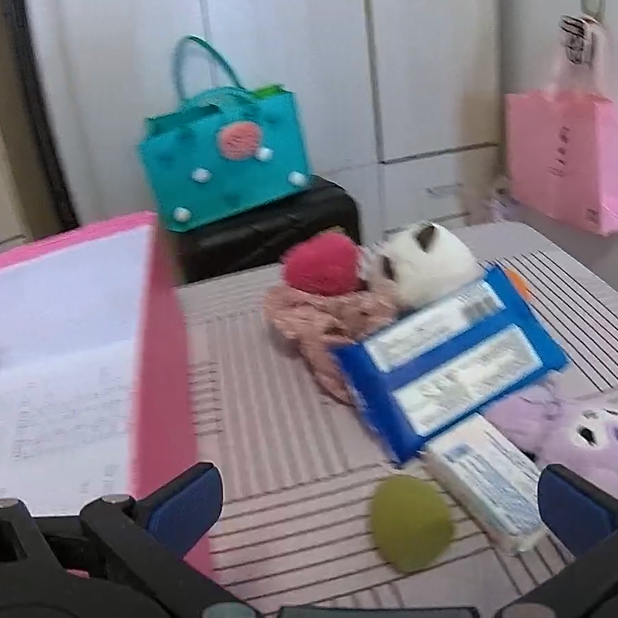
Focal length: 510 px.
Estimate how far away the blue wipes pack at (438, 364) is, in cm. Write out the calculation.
Real size ≈ 12.9 cm
Endpoints: (360, 411), (531, 309)
Apparent size = sqrt((531 - 360)^2 + (411 - 309)^2) = 199 px
Distance from the camera = focal length * real size / apparent size = 510 * 12.9 / 199 = 33.1 cm
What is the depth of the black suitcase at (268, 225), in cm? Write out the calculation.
Real size ≈ 35.8 cm
Endpoints: (177, 247), (356, 205)
Apparent size = sqrt((356 - 177)^2 + (247 - 205)^2) = 184 px
Distance from the camera = focal length * real size / apparent size = 510 * 35.8 / 184 = 99.2 cm
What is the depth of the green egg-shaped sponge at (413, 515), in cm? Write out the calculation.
Real size ≈ 4.1 cm
Endpoints: (379, 550), (438, 491)
Apparent size = sqrt((438 - 379)^2 + (550 - 491)^2) = 83 px
Distance from the camera = focal length * real size / apparent size = 510 * 4.1 / 83 = 25.2 cm
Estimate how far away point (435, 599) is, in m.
0.228
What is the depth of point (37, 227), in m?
1.036
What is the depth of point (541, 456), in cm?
26.1
